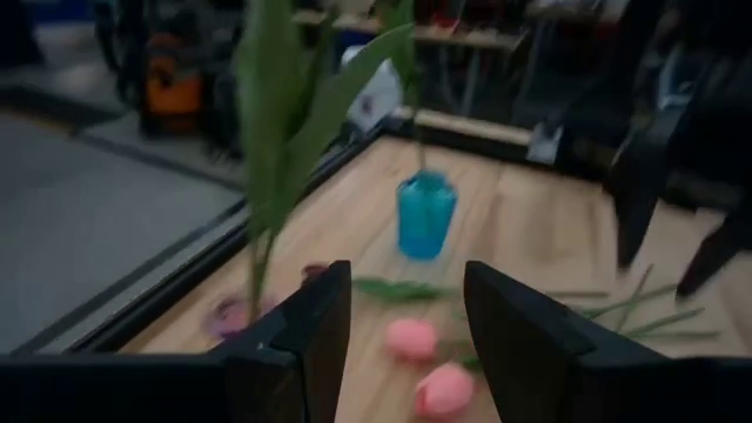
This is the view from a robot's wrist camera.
<question>If the image were displayed upside down on a monitor, which of the pink tulip located at (x=411, y=333) or the blue vase located at (x=427, y=194) would a viewer see further down the screen?</question>
<answer>the blue vase</answer>
<question>If the items were listed from top to bottom as they appear in the image, would the pink tulip located at (x=411, y=333) come after the blue vase located at (x=427, y=194)?</question>
<answer>yes</answer>
<question>If your backpack had only a little room left, which would be easier to squeeze in: the blue vase located at (x=427, y=194) or the pink tulip located at (x=411, y=333)?</question>
<answer>the pink tulip</answer>
